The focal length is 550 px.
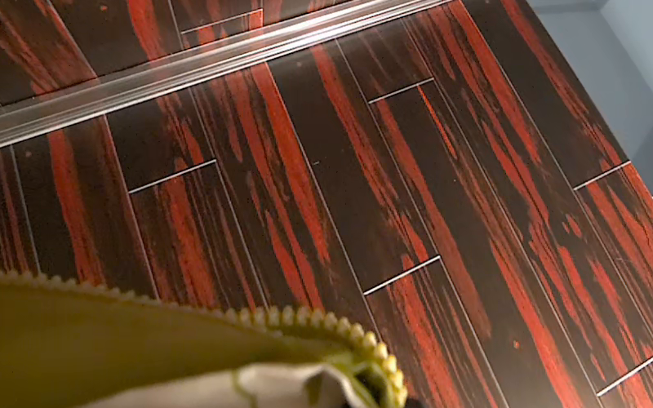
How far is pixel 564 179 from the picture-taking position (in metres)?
0.778

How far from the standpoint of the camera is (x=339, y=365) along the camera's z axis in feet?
0.325

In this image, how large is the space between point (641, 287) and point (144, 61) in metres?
0.734

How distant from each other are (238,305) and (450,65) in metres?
0.444

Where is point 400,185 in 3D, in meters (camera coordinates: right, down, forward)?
(0.106, -0.026, 0.757)

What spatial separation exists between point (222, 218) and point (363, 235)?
0.599 ft

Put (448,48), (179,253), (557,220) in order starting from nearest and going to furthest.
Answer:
(179,253) → (557,220) → (448,48)

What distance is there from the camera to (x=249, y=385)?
10.0 cm

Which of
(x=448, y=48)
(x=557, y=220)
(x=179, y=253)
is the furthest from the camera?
(x=448, y=48)

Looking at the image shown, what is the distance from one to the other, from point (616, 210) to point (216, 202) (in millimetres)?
563

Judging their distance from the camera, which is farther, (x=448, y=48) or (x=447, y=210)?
(x=448, y=48)

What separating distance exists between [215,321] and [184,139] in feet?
2.198

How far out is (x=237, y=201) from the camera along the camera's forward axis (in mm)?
732

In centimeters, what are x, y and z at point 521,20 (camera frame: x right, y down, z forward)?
(32.3, -28.2, 85.0)

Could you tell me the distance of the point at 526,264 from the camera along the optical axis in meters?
0.742

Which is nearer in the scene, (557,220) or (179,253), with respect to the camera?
(179,253)

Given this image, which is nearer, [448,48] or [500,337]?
[500,337]

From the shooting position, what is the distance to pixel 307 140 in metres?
0.764

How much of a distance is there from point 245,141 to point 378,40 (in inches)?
9.89

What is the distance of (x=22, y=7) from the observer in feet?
1.832

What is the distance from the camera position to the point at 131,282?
696 mm

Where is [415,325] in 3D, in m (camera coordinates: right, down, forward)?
(0.117, 0.139, 0.711)

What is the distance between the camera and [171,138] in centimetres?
74.6
